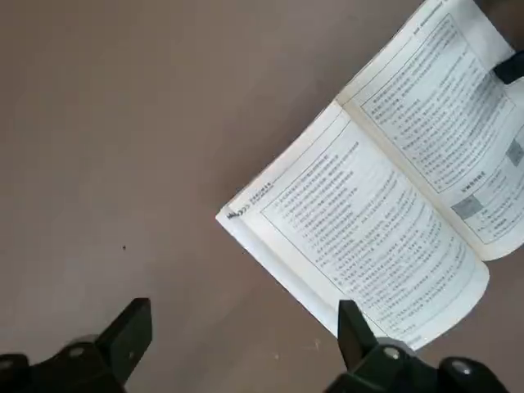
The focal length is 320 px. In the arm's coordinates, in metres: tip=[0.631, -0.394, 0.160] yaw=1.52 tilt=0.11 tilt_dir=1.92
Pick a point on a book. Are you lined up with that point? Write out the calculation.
Book: pixel (385, 213)
Spot straight below the gripper: (241, 238)
Gap right in the picture ≈ 0.131 m
Gap up in the picture ≈ 0.028 m
Picture right, in the arm's axes = (cos(yaw), sin(yaw)) = (cos(1.52), sin(1.52)) = (0.051, 0.999)
Picture up, in the arm's axes = (-sin(yaw), cos(yaw)) = (-0.999, 0.051)
Move = gap right × picture right + gap up × picture up = 0.131 × (0.051, 0.999) + 0.028 × (-0.999, 0.051) = (-0.021, 0.132) m
Goal = tip + move = (0.631, -0.394) + (-0.021, 0.132) = (0.610, -0.262) m
Length of the move = √((-0.021)² + 0.132²) = 0.134 m
Lined up (within 0.02 m)? 0.134 ≥ 0.02, so no
